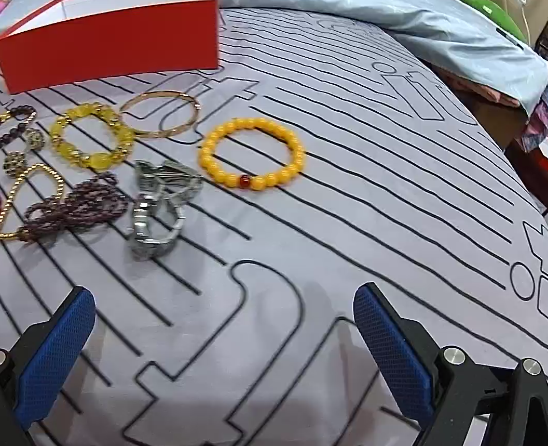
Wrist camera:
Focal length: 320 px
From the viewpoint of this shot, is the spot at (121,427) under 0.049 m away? No.
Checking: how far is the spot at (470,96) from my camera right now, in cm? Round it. Depth: 49 cm.
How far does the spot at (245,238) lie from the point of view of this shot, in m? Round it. Close to 0.16 m.
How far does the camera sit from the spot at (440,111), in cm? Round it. Maybe 25 cm.
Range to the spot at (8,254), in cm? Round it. The camera is 13 cm from the spot at (8,254).
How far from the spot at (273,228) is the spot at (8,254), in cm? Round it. It's about 15 cm.
